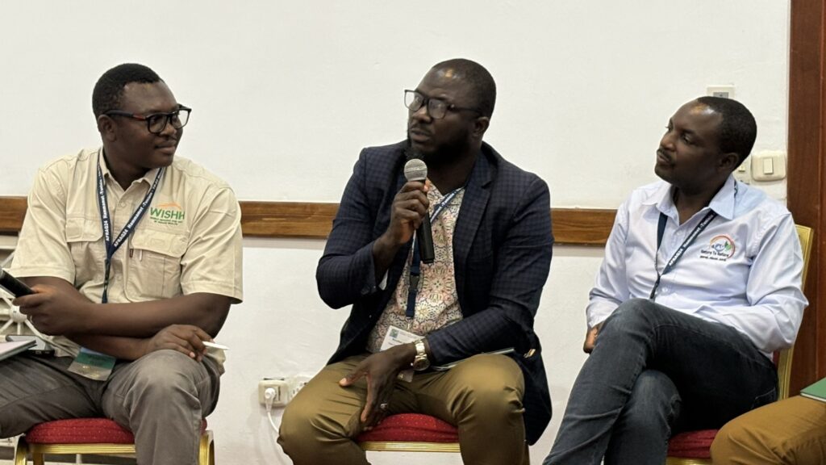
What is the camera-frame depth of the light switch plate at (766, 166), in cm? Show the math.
Edges: (749, 166), (786, 166)
Real size across the line of sight ≈ 13.0 cm
Size in pixels = 786 - 749 = 37 px
Focal length ≈ 2050 px
Distance from the camera = focal length · real size / size in pixels = 2050 · 13.0 / 37 = 720.3 cm
